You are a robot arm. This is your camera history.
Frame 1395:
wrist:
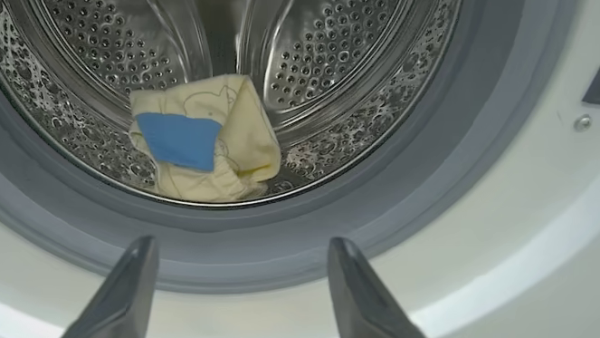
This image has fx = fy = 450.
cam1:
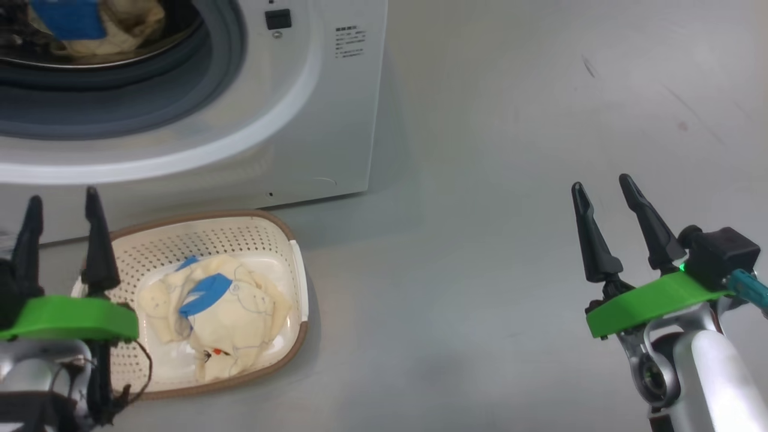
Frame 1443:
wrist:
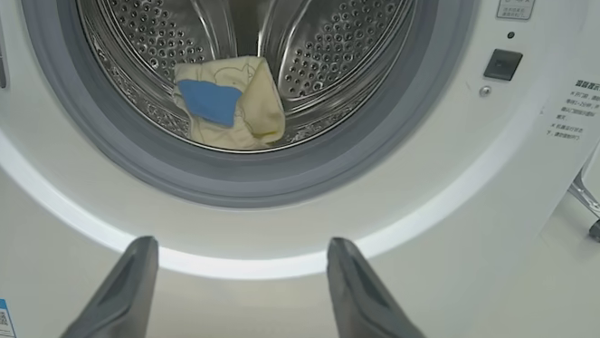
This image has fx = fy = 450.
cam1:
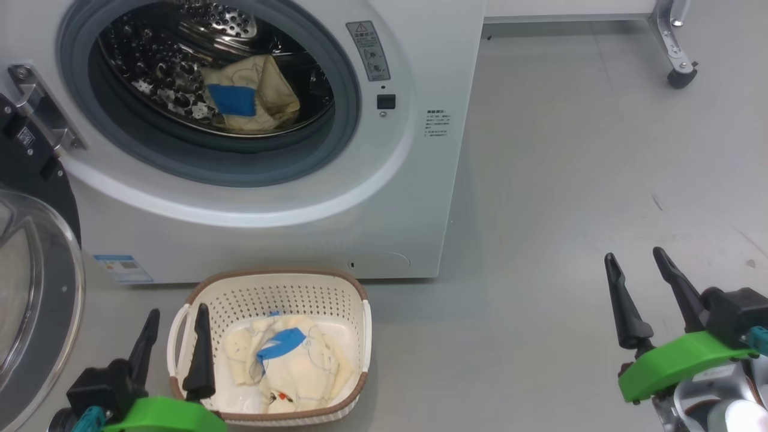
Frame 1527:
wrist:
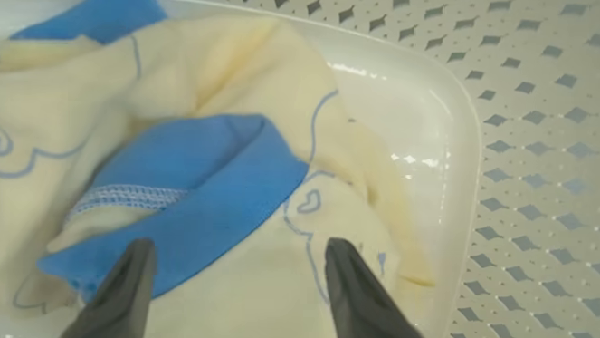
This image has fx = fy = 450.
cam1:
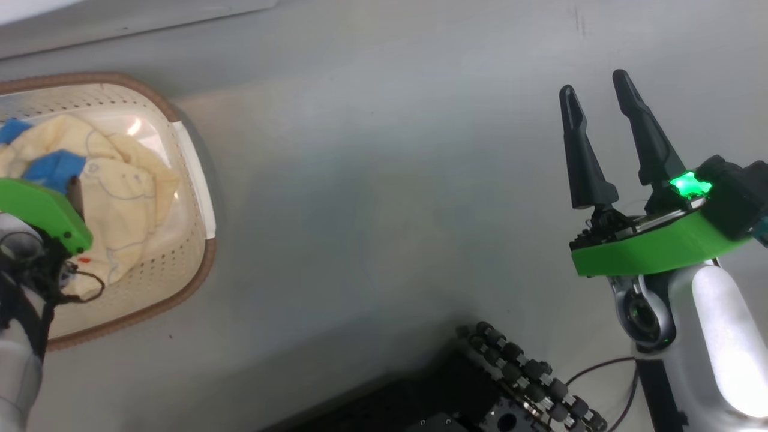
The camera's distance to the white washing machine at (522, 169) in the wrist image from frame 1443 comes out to 39 cm.
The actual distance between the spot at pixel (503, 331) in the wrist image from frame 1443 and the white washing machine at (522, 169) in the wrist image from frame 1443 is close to 49 cm.
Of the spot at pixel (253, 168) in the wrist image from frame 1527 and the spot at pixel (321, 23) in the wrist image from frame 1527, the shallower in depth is the spot at pixel (253, 168) in the wrist image from frame 1527.
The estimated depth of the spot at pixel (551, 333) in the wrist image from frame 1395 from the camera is 34 cm.
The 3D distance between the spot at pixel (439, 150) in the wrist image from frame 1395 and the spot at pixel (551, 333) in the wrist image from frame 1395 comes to 18 cm.
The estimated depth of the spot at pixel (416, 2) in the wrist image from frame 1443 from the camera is 36 cm.
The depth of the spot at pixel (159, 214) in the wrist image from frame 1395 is 33 cm.
